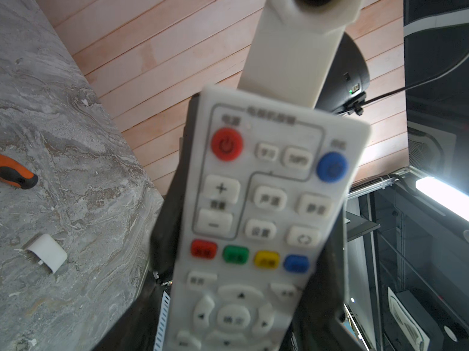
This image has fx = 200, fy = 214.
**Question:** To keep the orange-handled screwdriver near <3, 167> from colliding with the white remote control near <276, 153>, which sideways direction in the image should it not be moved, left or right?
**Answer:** Right

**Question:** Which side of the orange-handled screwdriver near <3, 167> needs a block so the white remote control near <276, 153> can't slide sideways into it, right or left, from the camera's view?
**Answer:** Right

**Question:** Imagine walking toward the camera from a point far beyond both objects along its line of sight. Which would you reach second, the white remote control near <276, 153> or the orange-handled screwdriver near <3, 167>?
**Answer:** The white remote control

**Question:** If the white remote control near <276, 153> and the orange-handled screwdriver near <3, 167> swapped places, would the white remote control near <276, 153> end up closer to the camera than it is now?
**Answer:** No

